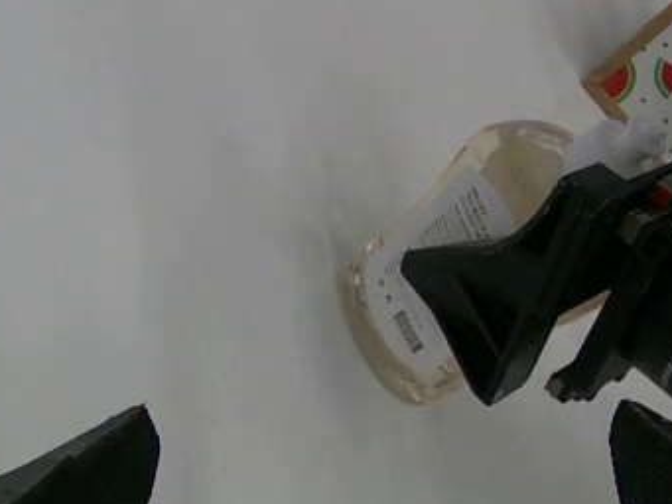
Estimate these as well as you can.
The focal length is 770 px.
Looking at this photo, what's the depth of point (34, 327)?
13.0 inches

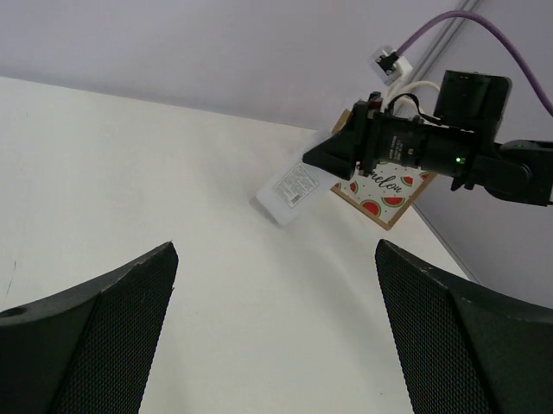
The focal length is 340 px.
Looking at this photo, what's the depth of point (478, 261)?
31.5 inches

